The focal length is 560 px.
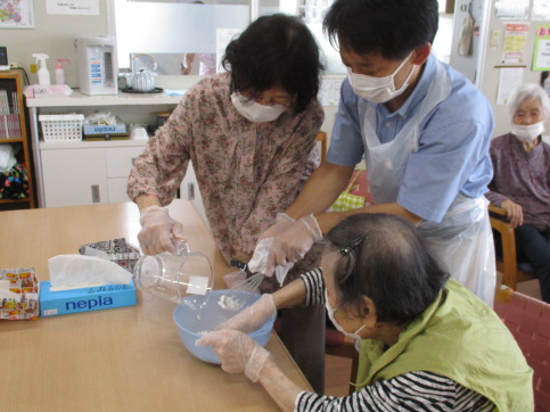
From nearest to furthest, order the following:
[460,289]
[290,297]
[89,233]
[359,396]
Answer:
[359,396] < [460,289] < [290,297] < [89,233]

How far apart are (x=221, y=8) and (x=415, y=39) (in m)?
2.97

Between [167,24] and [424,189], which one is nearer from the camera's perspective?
[424,189]

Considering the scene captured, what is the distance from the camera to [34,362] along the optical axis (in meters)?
1.18

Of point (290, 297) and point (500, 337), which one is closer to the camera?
point (500, 337)

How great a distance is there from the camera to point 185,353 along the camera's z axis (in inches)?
48.4

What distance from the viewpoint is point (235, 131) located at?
153cm

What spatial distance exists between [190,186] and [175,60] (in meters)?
0.90

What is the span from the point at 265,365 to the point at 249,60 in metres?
0.69

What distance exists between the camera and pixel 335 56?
172 inches

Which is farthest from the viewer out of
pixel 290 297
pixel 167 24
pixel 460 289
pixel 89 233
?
pixel 167 24

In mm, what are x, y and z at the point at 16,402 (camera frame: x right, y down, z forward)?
(-484, 368, 1052)

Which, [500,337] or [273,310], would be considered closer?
[500,337]

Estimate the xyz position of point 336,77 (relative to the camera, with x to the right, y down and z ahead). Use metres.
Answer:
(0.47, -0.98, 4.31)

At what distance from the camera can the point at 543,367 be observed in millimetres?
1304

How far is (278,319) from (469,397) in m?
0.74

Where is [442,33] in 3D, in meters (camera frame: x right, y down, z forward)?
(1.41, -1.45, 4.75)

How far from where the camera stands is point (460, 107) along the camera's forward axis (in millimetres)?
1287

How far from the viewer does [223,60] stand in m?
1.44

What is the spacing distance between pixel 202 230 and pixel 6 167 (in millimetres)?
1921

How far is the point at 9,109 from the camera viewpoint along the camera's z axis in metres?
3.36

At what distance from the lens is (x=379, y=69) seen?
125 centimetres

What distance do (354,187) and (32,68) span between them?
7.18ft
